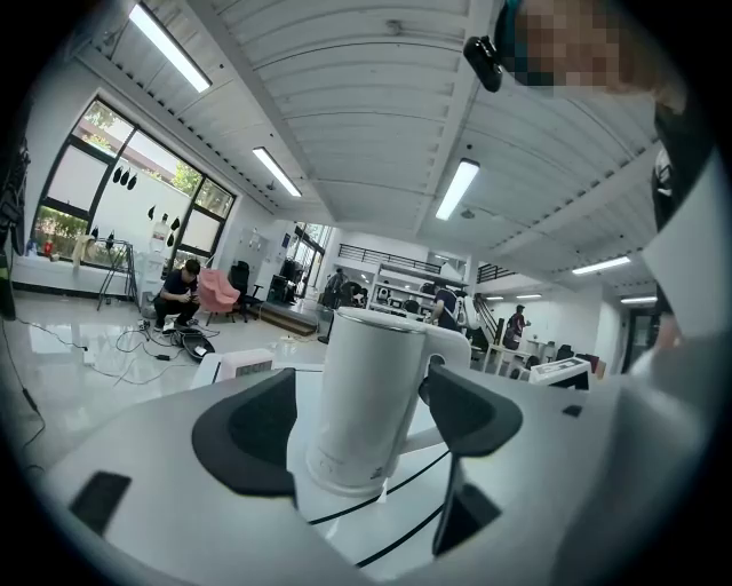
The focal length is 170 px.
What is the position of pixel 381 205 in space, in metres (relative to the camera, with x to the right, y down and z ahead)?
(0.330, -1.565, 3.090)

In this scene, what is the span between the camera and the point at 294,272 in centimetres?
467.5

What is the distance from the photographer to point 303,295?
4876 millimetres

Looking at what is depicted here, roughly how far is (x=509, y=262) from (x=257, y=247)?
584.1 centimetres

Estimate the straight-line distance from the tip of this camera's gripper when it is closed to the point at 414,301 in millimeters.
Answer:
3310

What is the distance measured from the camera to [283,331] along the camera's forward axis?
10.096 feet

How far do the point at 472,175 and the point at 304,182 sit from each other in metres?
2.78

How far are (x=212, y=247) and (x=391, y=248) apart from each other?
4.46 m

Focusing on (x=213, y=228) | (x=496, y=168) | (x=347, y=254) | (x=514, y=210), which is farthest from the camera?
(x=347, y=254)

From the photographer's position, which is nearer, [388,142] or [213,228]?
[388,142]

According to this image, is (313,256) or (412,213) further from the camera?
(313,256)

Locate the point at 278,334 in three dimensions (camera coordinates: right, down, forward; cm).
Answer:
(-152.8, 84.5, 284.0)

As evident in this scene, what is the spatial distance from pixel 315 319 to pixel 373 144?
343.1cm

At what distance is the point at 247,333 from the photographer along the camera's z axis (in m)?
2.38

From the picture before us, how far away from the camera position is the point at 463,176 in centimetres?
142.5

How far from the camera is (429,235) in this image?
11.995 ft

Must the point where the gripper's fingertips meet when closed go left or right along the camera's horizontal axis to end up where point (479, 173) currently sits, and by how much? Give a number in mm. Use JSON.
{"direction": "right", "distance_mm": 1400}

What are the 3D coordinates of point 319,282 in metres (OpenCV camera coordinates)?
(-1.284, -0.158, 4.889)

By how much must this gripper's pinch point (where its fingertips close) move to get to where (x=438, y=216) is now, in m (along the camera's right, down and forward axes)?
(1.084, -1.090, 2.199)

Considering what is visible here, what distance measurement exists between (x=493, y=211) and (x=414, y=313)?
7.371 feet

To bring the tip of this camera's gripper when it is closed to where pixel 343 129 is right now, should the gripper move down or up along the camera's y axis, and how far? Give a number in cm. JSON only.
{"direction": "up", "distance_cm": 187.9}

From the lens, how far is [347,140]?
1.73m

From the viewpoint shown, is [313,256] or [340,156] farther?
[313,256]

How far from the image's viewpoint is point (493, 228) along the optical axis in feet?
8.60

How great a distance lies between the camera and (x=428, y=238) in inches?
143.96

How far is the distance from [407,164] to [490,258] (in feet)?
9.62

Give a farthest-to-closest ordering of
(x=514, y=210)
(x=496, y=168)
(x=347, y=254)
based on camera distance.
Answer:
(x=347, y=254), (x=514, y=210), (x=496, y=168)
